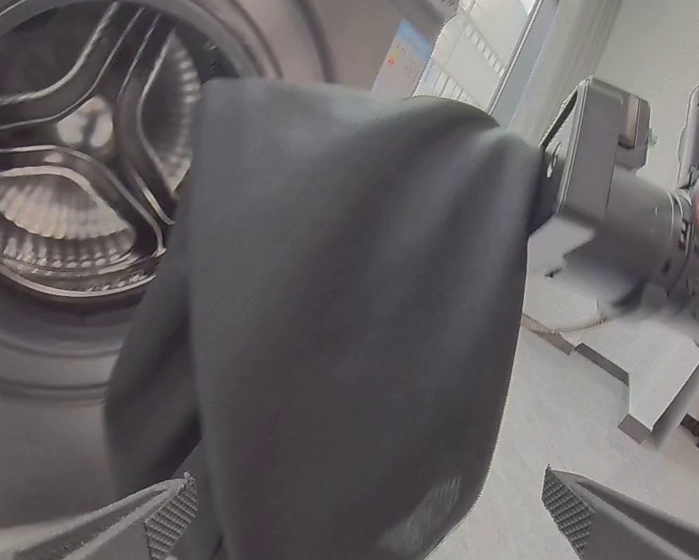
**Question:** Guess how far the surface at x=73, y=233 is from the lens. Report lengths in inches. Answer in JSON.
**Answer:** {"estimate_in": 19.1}

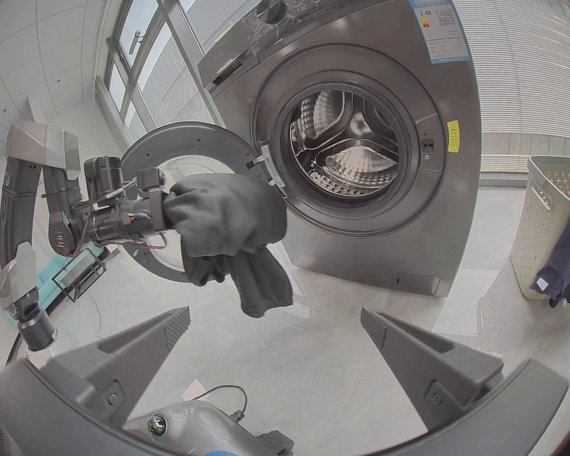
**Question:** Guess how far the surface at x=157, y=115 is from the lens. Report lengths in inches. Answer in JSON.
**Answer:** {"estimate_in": 70.1}

